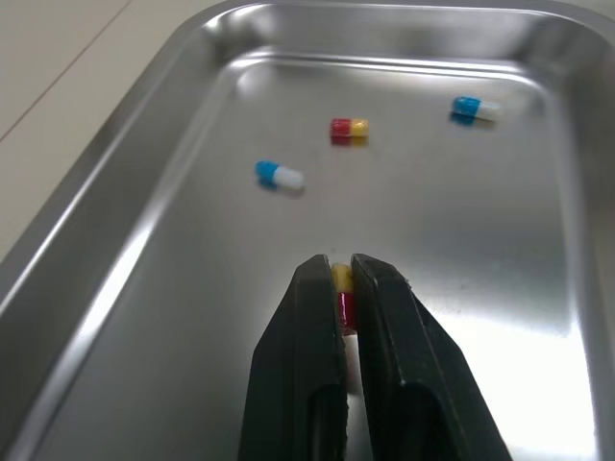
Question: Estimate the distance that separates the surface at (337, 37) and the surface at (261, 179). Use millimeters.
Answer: 91 millimeters.

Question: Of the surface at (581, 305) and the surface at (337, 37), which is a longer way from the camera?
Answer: The surface at (337, 37).

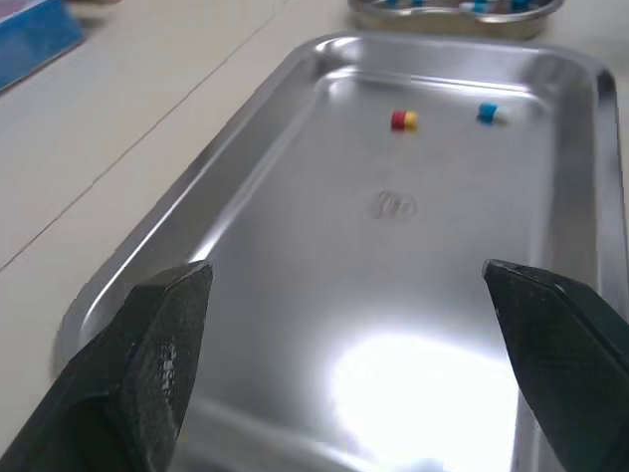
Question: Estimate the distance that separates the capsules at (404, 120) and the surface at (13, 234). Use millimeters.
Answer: 259 millimeters.

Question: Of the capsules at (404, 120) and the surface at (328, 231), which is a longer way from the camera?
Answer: The capsules at (404, 120).

